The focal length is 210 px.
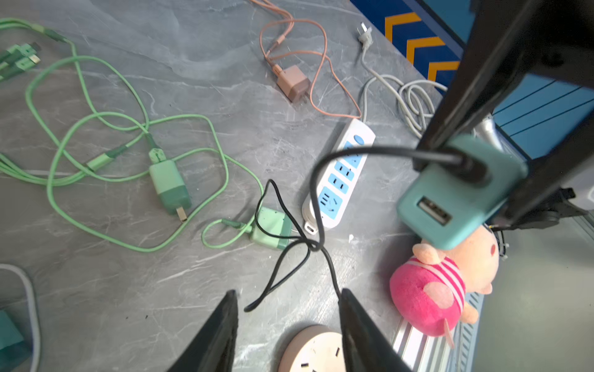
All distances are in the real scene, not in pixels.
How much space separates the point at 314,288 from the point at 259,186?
147mm

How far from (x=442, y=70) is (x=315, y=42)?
379mm

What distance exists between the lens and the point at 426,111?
0.49 meters

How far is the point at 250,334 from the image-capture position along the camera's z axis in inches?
9.22

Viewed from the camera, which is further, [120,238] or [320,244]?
[320,244]

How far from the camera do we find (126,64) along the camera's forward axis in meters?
0.28

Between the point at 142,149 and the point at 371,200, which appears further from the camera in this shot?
the point at 371,200

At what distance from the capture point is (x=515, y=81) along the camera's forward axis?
0.09 meters

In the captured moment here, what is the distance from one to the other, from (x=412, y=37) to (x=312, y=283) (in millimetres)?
634

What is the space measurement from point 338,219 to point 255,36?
0.34 m

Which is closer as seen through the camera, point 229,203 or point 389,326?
point 229,203

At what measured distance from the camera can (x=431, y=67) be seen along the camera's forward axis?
56.9 cm

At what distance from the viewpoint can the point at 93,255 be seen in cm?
21.1

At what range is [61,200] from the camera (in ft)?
0.71

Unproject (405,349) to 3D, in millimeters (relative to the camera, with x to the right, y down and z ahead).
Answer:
(161, 219, 290)

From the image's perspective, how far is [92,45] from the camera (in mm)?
277

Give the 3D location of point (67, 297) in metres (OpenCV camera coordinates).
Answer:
(-0.210, 0.101, 0.195)
